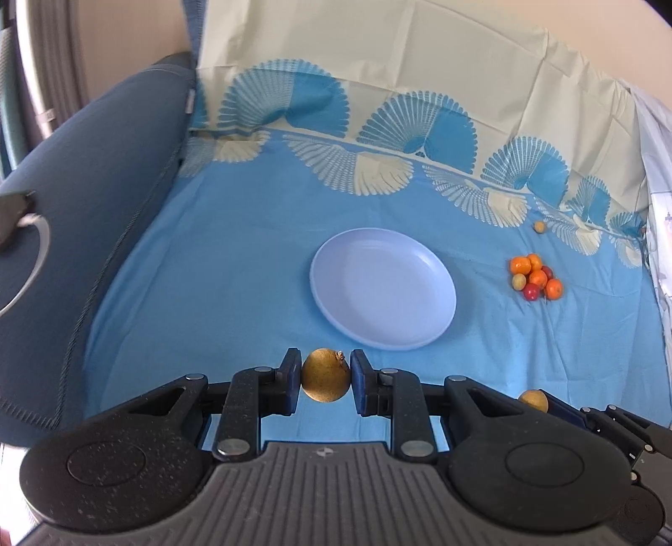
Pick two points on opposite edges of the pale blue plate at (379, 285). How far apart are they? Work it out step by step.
True span ~ 19.8 cm
Edges: (315, 254), (450, 322)
Span in the image = sqrt((450 - 315)**2 + (322 - 254)**2) = 151 px
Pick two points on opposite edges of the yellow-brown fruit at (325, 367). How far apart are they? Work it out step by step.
True span ~ 2.4 cm
Edges: (325, 348), (325, 402)
Span in the image = 402 - 348 = 54 px
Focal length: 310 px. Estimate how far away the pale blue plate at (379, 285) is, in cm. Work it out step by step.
Distance from the camera = focal length * true span / span in the image = 310 * 19.8 / 151 = 40.6 cm
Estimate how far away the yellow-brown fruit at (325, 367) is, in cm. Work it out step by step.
Distance from the camera = focal length * true span / span in the image = 310 * 2.4 / 54 = 13.8 cm
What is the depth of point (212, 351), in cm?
32.2
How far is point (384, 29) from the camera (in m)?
0.437
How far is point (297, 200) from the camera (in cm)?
48.6
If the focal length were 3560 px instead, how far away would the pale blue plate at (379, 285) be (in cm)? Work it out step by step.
Distance from the camera = focal length * true span / span in the image = 3560 * 19.8 / 151 = 466.8 cm
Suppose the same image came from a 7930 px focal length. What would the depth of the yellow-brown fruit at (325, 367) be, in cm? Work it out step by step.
Distance from the camera = focal length * true span / span in the image = 7930 * 2.4 / 54 = 352.4 cm
